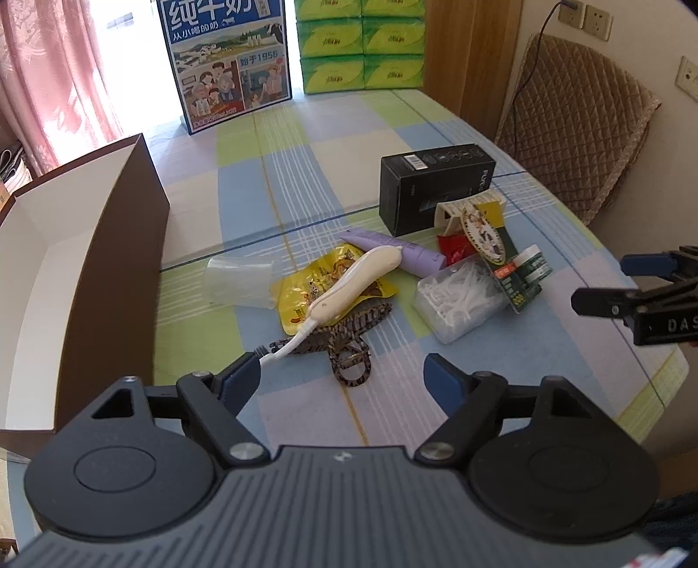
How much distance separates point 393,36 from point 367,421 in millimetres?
662

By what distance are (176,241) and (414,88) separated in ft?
1.905

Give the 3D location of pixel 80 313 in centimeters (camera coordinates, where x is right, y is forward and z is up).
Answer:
(-17.1, 16.0, -2.3)

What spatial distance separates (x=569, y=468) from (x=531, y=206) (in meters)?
0.423

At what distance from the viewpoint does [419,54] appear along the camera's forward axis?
21.58 inches

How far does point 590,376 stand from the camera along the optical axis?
0.769 ft

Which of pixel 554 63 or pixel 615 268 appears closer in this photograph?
pixel 615 268

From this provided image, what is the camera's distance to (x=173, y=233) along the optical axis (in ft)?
1.190

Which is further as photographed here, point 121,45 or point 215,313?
point 121,45

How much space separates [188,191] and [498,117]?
1000mm

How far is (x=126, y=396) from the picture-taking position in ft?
0.259

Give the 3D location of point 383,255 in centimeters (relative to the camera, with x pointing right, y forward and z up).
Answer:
(3.6, 28.6, 2.0)

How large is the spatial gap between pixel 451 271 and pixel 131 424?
10.72 inches

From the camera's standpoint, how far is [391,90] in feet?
2.008

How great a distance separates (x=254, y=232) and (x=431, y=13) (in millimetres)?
712

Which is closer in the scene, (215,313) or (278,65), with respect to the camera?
(215,313)

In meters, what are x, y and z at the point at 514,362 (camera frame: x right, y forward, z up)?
(0.151, 0.253, -0.074)

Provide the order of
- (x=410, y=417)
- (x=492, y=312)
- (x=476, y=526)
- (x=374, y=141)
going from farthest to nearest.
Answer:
(x=374, y=141) → (x=492, y=312) → (x=410, y=417) → (x=476, y=526)

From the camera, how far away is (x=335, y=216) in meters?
0.372

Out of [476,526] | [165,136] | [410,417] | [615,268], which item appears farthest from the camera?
[165,136]

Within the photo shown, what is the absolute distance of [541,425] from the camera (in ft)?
0.200

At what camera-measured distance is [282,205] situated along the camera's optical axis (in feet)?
1.265

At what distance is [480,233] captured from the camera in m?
0.281
